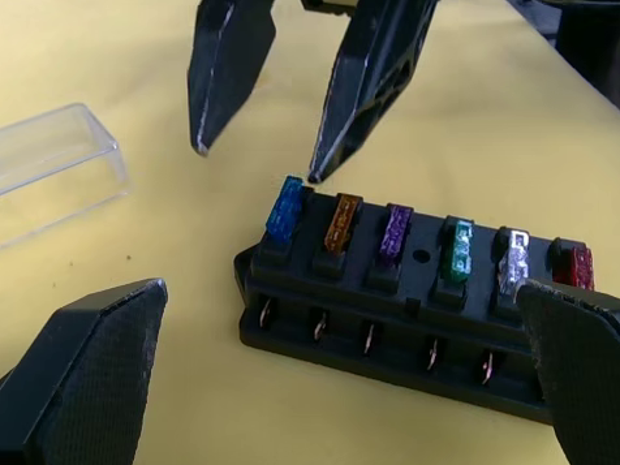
**Question:** What's the distance to the surface at (595, 369) from the camera position (centimetres)? Reply in plain English.
**Answer:** The surface at (595, 369) has a depth from the camera of 7.6 centimeters.

**Question:** Which is more close to camera, the surface at (94, 199) or the surface at (483, 283)? Reply in plain English.
**Answer:** Between the surface at (94, 199) and the surface at (483, 283), the one that comes first in depth is the surface at (483, 283).

**Question:** Not the pixel distance, the real one: how far is the surface at (31, 240) from the surface at (595, 369) (centimetres)? Reply in plain English.
**Answer:** The estimated distance from the surface at (595, 369) to the surface at (31, 240) is 17.1 centimeters.

**Question:** What distance is there between the surface at (288, 370) and the surface at (94, 199) (centimetres)? Reply in plain English.
**Answer:** The distance from the surface at (288, 370) to the surface at (94, 199) is 9.7 centimeters.

